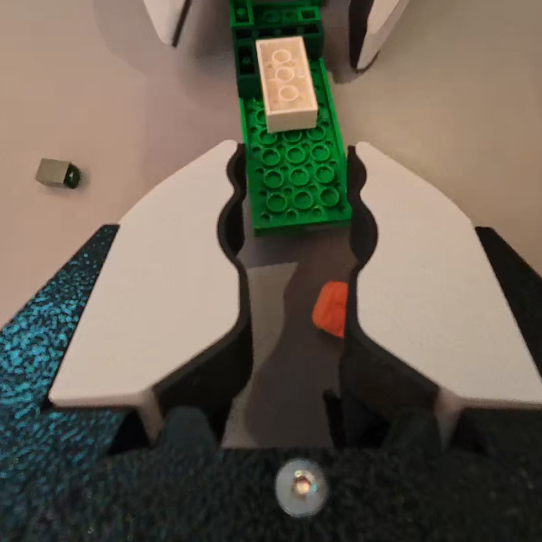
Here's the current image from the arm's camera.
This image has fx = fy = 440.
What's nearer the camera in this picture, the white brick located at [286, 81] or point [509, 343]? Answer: Point [509, 343].
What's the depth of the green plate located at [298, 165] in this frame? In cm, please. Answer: Approx. 13.7 cm.
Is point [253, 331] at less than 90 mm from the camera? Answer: No.
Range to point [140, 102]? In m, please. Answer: Approx. 0.163 m.
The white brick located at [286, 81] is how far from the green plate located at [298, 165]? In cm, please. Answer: Approx. 2.7 cm.
